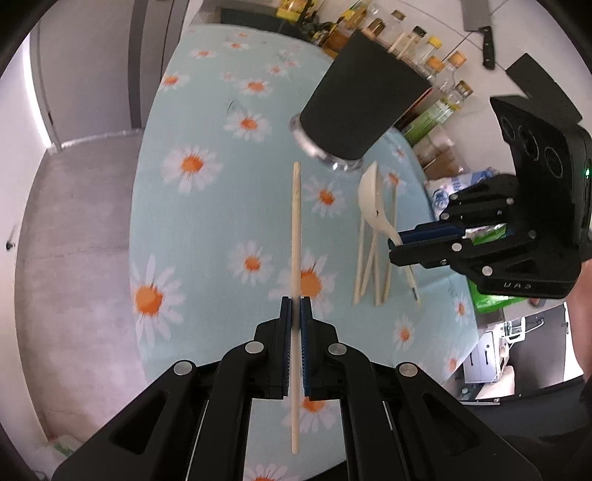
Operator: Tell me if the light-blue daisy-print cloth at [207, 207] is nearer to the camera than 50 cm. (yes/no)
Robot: Yes.
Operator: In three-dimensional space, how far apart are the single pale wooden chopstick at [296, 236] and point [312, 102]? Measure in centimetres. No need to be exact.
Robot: 20 cm.
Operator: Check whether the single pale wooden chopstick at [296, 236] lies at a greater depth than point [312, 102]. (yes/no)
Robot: No.
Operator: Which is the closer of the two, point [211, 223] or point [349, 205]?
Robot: Point [211, 223].
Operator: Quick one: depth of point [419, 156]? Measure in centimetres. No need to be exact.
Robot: 39 cm.
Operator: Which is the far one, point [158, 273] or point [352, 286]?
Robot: Point [352, 286].
